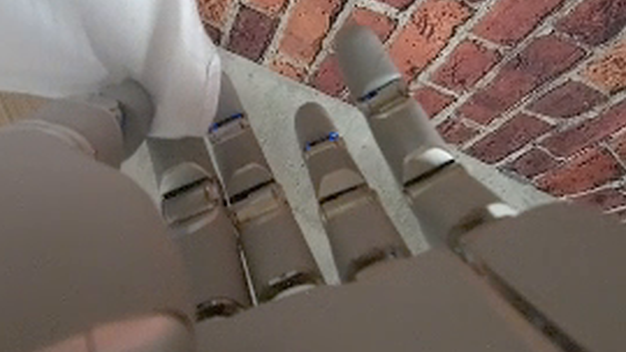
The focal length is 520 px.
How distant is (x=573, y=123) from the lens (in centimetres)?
78.4

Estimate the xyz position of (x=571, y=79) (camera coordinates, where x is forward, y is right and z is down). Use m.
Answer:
(0.712, 0.311, -0.111)

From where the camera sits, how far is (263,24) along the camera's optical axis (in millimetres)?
734

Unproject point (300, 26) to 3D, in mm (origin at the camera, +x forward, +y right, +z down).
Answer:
(722, -22, -192)

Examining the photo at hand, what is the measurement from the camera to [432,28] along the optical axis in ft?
2.226

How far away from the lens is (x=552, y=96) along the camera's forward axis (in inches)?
29.33

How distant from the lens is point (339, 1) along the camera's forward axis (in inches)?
26.44

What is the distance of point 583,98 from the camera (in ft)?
2.419

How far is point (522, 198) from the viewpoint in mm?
964

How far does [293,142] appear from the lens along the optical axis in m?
0.898

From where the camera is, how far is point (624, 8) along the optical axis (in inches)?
23.72

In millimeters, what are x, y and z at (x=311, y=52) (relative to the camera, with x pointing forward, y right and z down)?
(764, -7, -167)

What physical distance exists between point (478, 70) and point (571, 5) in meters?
0.137
